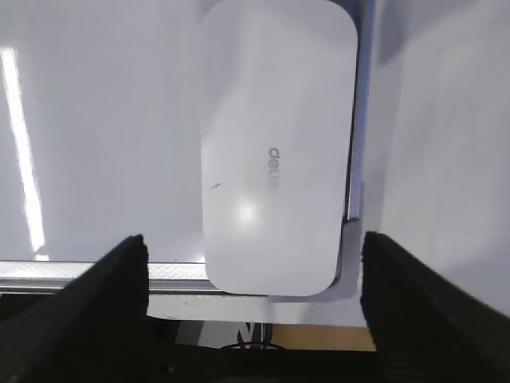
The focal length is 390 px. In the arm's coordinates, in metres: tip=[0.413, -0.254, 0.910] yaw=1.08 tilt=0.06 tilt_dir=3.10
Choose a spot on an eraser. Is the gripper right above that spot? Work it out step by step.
Eraser: at (275, 152)
Spot straight below the gripper: (253, 196)
Error right in the picture ≈ 0.009 m
Error up in the picture ≈ 0.019 m
Picture right, in the arm's axes = (cos(yaw), sin(yaw)) = (cos(1.08), sin(1.08)) = (0.471, 0.882)
Picture up, in the arm's axes = (-sin(yaw), cos(yaw)) = (-0.882, 0.471)
Move = error right × picture right + error up × picture up = 0.009 × (0.471, 0.882) + 0.019 × (-0.882, 0.471) = (-0.013, 0.017) m
Target = tip + move = (0.413, -0.254) + (-0.013, 0.017) = (0.400, -0.237) m
Distance to move = √((-0.013)² + 0.017²) = 0.021 m
Lined up (within 0.02 m)? 0.021 ≥ 0.02, so no
